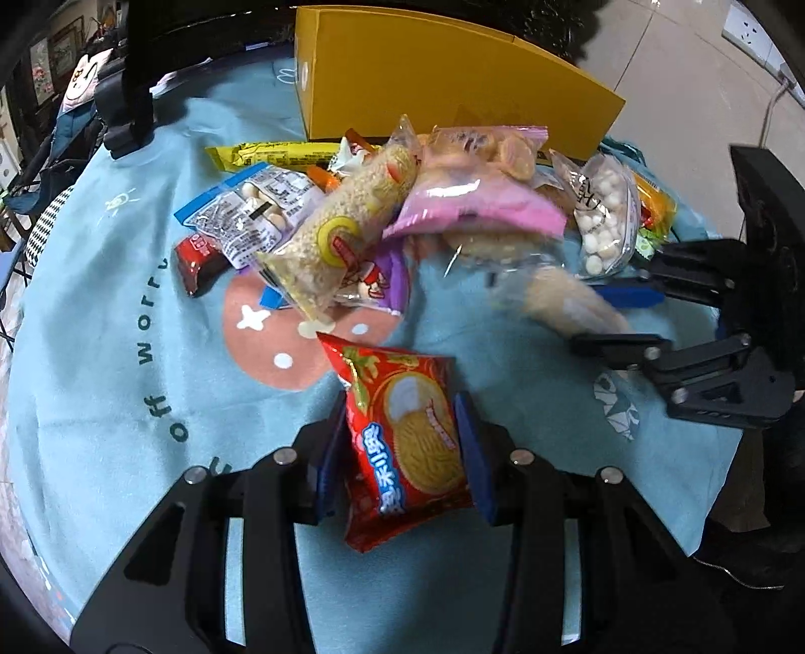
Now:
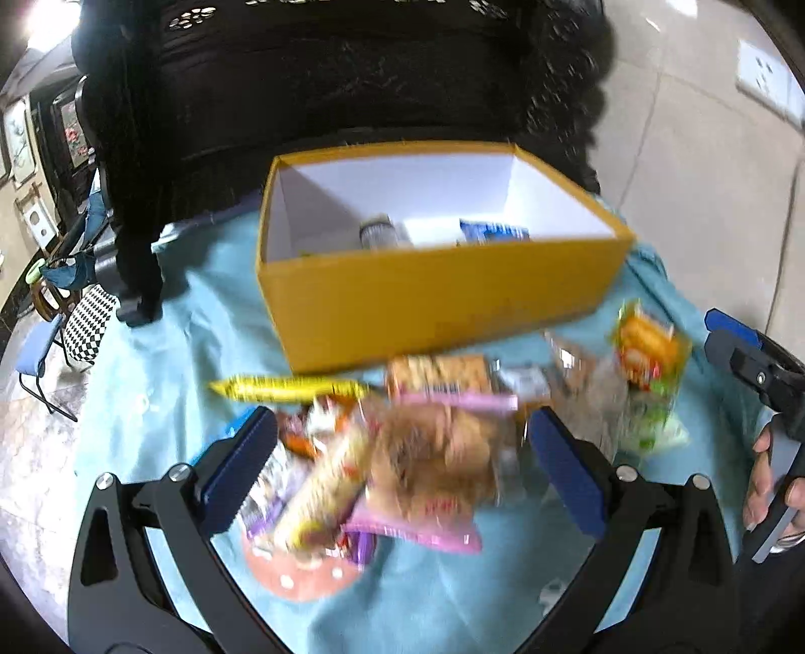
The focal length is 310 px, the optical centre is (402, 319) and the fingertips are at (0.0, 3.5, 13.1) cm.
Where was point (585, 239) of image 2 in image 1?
[587, 77]
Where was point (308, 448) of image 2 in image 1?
[329, 182]
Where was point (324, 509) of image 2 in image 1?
[361, 210]
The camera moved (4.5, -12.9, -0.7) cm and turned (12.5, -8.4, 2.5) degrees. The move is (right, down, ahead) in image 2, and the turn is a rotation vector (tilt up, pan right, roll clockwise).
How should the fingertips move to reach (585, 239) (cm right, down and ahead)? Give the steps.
Match in image 1: (587, 77)
Lens distortion: too large to triangulate
Estimated depth ≈ 20.8 cm
Right of the camera ≈ 14.5 cm
Down from the camera ≈ -6.3 cm
Offset = (right, down, depth) − fingertips = (14.5, -6.3, 20.8) − (0.0, 3.5, 13.1) = (14.5, -9.8, 7.7) cm
Would closing now pinch that exact spot? no
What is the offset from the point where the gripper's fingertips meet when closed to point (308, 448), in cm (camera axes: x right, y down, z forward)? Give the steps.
Match in image 1: (329, 182)
Lens distortion: too large to triangulate
Estimated depth ≈ 18.9 cm
Right of the camera ≈ -6.3 cm
Down from the camera ≈ 8.7 cm
Offset = (right, down, depth) − fingertips = (-6.3, 8.7, 18.9) − (0.0, 3.5, 13.1) = (-6.3, 5.2, 5.8) cm
Would closing now pinch that exact spot? no
